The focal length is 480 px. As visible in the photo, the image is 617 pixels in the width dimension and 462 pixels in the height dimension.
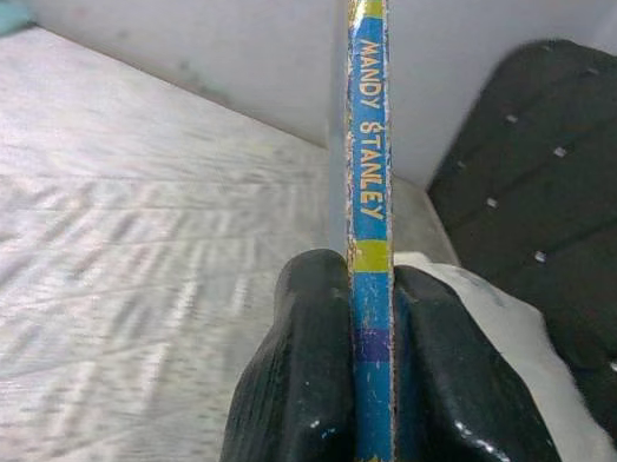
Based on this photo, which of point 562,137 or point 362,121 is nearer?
point 362,121

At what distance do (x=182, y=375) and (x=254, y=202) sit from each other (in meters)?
0.494

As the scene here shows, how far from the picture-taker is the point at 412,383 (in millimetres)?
67

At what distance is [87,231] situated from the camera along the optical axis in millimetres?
717

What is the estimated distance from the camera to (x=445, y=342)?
0.066 m

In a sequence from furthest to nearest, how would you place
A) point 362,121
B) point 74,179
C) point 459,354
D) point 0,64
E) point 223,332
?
point 0,64
point 74,179
point 223,332
point 362,121
point 459,354

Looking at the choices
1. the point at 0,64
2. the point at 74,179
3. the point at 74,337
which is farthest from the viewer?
the point at 0,64

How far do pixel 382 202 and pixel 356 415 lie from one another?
0.036 m

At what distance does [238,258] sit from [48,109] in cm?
52.4

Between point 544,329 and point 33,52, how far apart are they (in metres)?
1.269

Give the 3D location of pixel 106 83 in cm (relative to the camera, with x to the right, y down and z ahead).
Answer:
(-49.4, -36.3, 122.6)

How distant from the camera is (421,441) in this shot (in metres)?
0.062

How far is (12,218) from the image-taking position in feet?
2.225

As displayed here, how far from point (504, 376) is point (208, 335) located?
1.982ft

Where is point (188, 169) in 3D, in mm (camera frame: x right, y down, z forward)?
(-244, -125, 1003)

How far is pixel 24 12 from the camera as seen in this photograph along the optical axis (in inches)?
53.28

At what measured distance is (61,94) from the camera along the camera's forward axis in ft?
3.494

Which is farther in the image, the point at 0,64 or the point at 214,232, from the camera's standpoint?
the point at 0,64

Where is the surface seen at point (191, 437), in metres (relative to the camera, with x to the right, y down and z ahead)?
(-0.121, 0.216, 0.499)

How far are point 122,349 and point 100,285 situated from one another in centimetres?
11.2

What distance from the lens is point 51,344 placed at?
0.531 meters

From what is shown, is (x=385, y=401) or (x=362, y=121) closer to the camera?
(x=385, y=401)

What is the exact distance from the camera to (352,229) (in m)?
0.084
